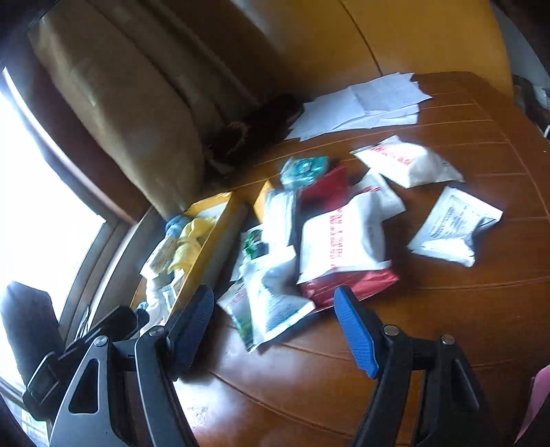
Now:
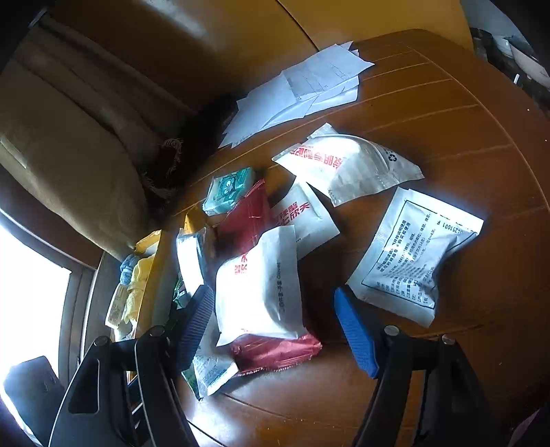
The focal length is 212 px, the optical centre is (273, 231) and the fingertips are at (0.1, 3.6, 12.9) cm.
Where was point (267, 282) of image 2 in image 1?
[362, 226]
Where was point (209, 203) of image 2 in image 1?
[285, 178]
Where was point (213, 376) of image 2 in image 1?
[280, 318]
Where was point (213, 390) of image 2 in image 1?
[275, 335]
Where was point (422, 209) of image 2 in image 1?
[462, 202]
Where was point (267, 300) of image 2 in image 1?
[363, 238]
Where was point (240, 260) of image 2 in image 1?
[334, 212]
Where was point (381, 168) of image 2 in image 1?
[438, 169]
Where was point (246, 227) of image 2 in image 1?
[331, 196]
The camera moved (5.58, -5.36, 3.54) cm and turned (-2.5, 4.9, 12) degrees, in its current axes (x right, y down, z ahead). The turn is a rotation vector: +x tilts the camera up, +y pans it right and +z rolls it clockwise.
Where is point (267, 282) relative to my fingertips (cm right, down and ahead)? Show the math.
Match in image 1: (362, 226)
Lens distortion: small
Without the rotation = (362, 226) rotated by (2.5, -4.9, -12) degrees = (338, 201)
Disparity in y = 201 − 282 = -81 px
Pixels from centre = 201 − 231 = -30 px
Depth = (focal length × move down − pixels from centre × move ahead) / disparity = (212 × (-5.36) − (-30) × 3.54) / (-81) = (-1136.32 − (-106.2)) / (-81) = -1030.12 / (-81) = 12.7 cm
Right of the camera = (x − centre x) × depth / focal length = (267 − 273) × 12.7 / 212 = -0.4 cm
Down from the camera = (y − centre y) × depth / focal length = (282 − 231) × 12.7 / 212 = 3.1 cm
From the fingertips = (right, down, depth) − fingertips = (-0.4, 3.1, 12.7) − (0.1, 3.6, 12.9) = (-0.5, -0.5, -0.2) cm
Is that point where the fingertips would close? yes
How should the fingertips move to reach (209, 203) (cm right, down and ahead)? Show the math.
Match in image 1: (285, 178)
Lens distortion: small
Without the rotation = (285, 178) rotated by (2.5, -4.9, -12) degrees = (255, 169)
Disparity in x = 255 − 209 = 46 px
Pixels from centre = 255 − 273 = -18 px
Depth = (focal length × move right − pixels from centre × move ahead) / disparity = (212 × 5.58 − (-18) × 3.54) / 46 = (1182.96 − (-63.72)) / 46 = 1246.68 / 46 = 27.1 cm
Right of the camera ≈ -8.5 cm
Down from the camera ≈ -3.7 cm
From the fingertips = (right, down, depth) − fingertips = (-8.5, -3.7, 27.1) − (0.1, 3.6, 12.9) = (-8.6, -7.3, 14.2) cm
Is that point where the fingertips would close? no
